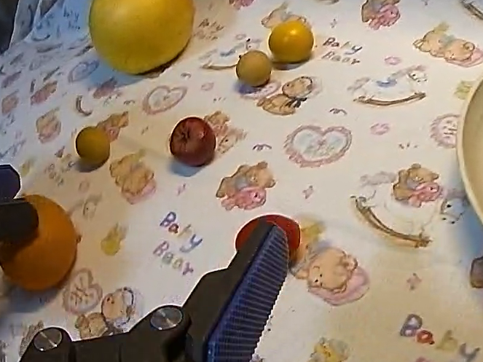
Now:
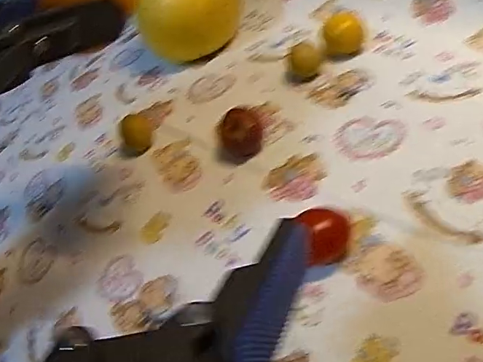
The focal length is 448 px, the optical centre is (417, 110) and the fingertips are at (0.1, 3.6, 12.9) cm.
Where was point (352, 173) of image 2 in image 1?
[301, 180]
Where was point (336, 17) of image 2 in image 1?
[285, 24]
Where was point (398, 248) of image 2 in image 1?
[346, 253]
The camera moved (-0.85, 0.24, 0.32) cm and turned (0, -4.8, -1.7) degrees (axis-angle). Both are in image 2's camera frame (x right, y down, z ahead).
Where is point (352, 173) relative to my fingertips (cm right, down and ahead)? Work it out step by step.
Same point in image 1: (301, 180)
Lens distortion: too large to triangulate
Depth by eye ≈ 21.3 cm
Right of the camera = (x − centre x) × depth / focal length = (352 − 417) × 21.3 / 448 = -3.1 cm
Down from the camera = (y − centre y) × depth / focal length = (173 − 110) × 21.3 / 448 = 3.0 cm
From the fingertips = (right, down, depth) − fingertips = (-3.1, 3.0, 21.3) − (0.1, 3.6, 12.9) = (-3.2, -0.6, 8.4) cm
Between the fingers? no
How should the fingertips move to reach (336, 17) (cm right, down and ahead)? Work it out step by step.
Same point in image 1: (285, 24)
Lens distortion: too large to triangulate
Depth by eye ≈ 28.6 cm
Right of the camera ≈ -5.3 cm
Down from the camera ≈ -6.1 cm
From the fingertips = (right, down, depth) − fingertips = (-5.3, -6.1, 28.6) − (0.1, 3.6, 12.9) = (-5.4, -9.7, 15.7) cm
Between the fingers? no
